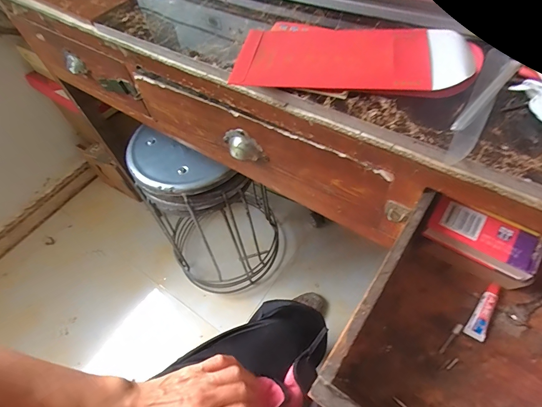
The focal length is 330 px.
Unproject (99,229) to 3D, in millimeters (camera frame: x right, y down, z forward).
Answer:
(-642, 97, 1236)

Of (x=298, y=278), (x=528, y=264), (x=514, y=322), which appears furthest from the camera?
(x=298, y=278)

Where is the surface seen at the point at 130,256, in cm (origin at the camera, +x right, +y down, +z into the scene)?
(-52.7, 19.7, 124.3)

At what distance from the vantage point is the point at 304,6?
367 millimetres

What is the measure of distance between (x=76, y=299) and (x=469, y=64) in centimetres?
137.3

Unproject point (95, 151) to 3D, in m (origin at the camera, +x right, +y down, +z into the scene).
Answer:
(-0.612, -0.182, 1.152)

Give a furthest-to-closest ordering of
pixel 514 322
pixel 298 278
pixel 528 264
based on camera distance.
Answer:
pixel 298 278
pixel 514 322
pixel 528 264

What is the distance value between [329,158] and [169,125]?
29.5cm

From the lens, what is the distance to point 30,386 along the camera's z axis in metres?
0.301

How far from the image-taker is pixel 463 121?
0.781ft

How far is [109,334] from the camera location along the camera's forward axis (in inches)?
49.58

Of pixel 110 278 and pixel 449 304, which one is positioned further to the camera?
pixel 110 278

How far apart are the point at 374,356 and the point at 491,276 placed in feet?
0.525

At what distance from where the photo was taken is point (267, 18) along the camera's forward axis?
0.359 meters

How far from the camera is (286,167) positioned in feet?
1.443

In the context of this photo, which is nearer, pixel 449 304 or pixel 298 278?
pixel 449 304

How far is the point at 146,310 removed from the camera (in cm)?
126.8

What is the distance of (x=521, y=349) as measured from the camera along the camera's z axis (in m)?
0.334

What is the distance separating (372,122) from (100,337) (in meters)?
1.353

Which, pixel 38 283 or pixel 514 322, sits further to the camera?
pixel 38 283

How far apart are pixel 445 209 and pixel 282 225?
32.17 inches

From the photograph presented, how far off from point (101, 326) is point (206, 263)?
1.770 feet

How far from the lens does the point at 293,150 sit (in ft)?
1.334
